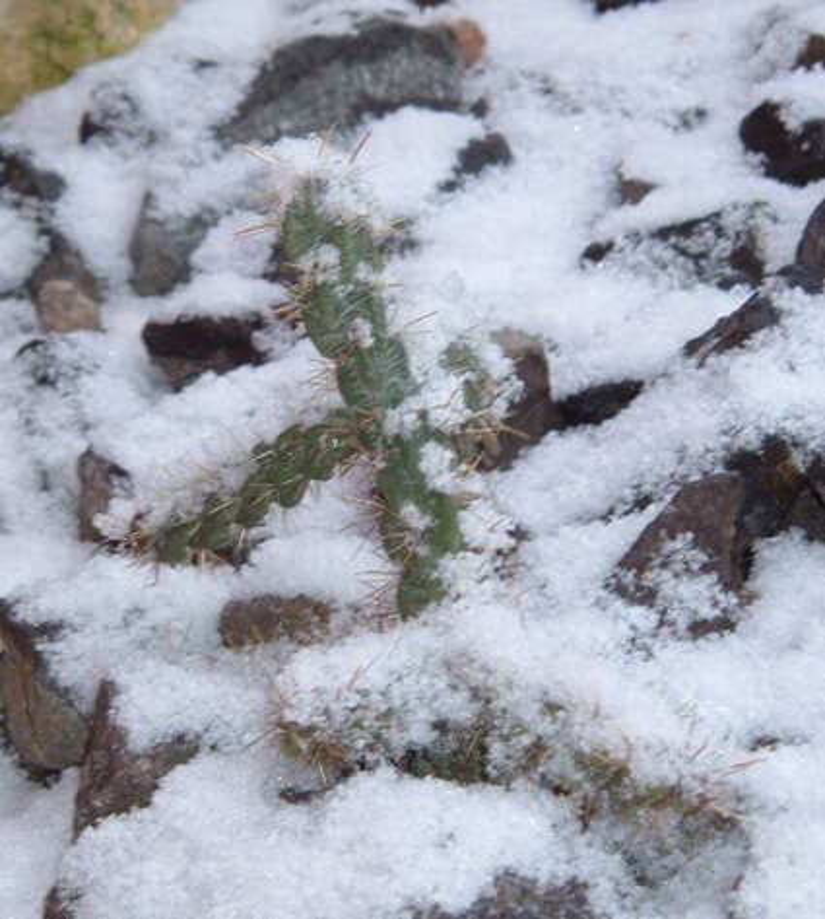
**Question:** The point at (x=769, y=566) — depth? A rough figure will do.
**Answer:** I'd estimate 46 cm.

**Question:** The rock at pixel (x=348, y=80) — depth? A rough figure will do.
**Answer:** I'd estimate 63 cm.

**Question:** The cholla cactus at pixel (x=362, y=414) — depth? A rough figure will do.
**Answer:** I'd estimate 41 cm.

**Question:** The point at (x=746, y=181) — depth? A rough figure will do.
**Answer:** I'd estimate 56 cm.

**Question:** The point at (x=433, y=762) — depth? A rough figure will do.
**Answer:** I'd estimate 42 cm.

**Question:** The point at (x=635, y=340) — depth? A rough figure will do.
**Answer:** I'd estimate 51 cm.

